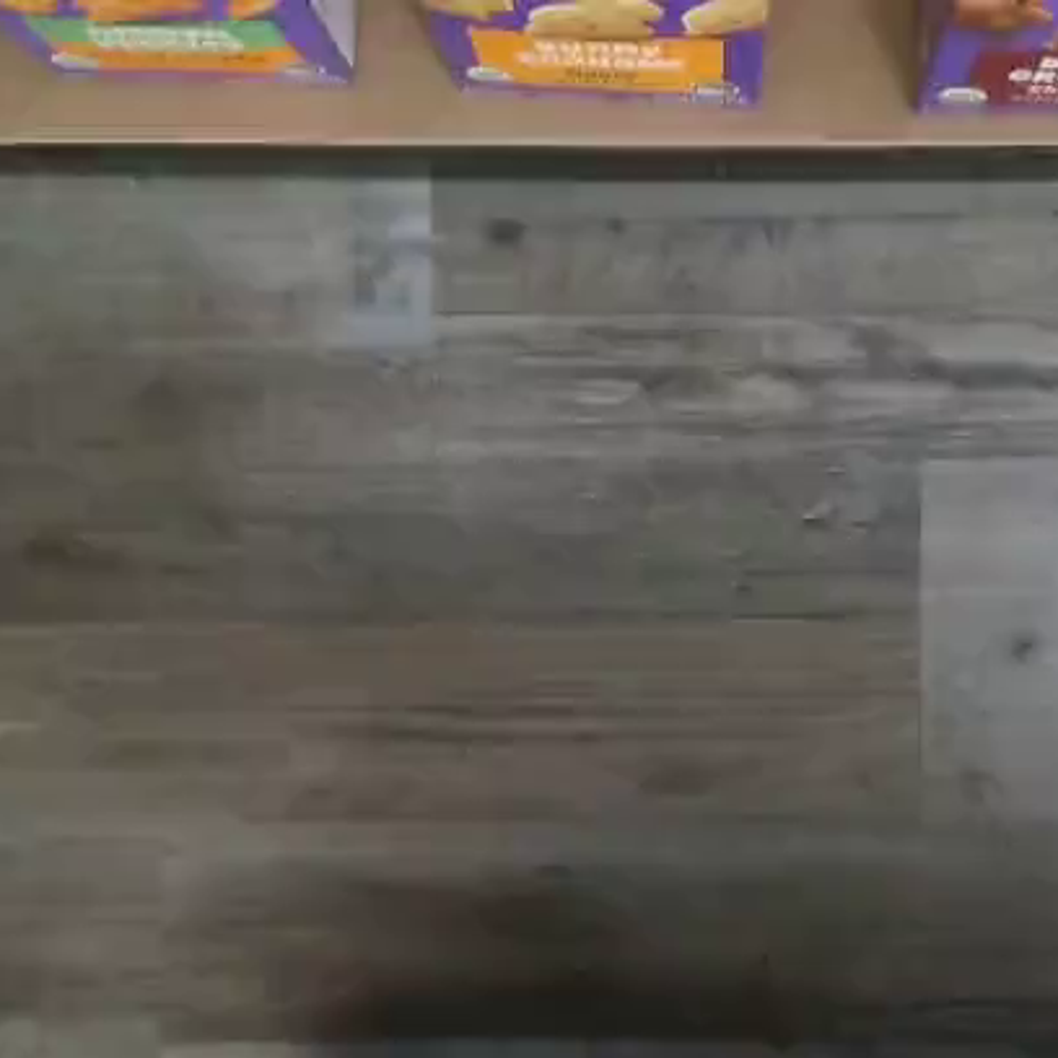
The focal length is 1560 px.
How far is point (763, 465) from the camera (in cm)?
79.3
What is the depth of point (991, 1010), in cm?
79.3
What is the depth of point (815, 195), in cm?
79.3
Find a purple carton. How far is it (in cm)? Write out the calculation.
Position in the image: (680, 50)
Edge pixels: (442, 53), (763, 53)
Size in pixels = 763 − 442 = 321 px
True size ≈ 13.8 cm
Depth = focal length × true size / size in pixels = 1560 × 13.8 / 321 = 67.1 cm
